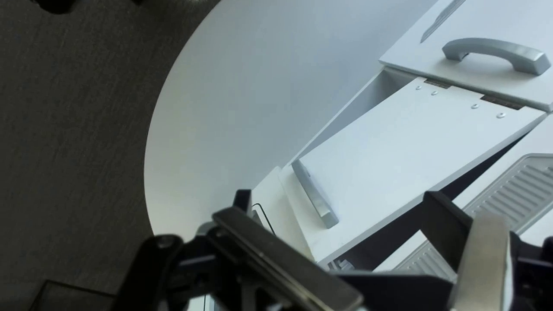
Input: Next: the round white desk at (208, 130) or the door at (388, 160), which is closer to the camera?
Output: the door
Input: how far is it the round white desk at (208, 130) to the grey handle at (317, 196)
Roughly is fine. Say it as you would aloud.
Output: thirty centimetres
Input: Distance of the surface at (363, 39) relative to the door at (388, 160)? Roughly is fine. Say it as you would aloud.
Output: thirty centimetres
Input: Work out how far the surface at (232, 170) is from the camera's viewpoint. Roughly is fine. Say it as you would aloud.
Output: sixty centimetres
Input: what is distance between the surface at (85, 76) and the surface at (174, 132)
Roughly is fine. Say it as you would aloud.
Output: eighty-two centimetres
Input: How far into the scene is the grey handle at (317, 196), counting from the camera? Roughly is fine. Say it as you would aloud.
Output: thirty-two centimetres
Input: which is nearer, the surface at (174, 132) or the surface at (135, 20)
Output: the surface at (174, 132)
